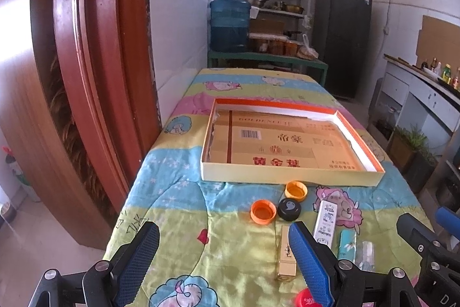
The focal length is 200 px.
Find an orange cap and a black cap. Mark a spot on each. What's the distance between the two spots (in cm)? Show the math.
Orange cap: pixel (263, 211), depth ≈ 24.1 cm
Black cap: pixel (289, 208), depth ≈ 23.4 cm
Offset in the image plane ≈ 3.2 cm
Depth offset = 24.1 - 23.4 = 0.7 cm
Distance = √(offset in the image plane² + depth offset²) = √(3.2² + 0.7²) = 3.3 cm
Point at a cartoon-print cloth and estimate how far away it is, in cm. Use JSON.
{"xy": [177, 240], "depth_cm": 21.0}
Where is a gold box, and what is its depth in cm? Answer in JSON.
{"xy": [286, 256], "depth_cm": 18.4}
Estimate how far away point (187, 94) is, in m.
0.538
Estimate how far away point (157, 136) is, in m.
0.379
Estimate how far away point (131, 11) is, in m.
0.201
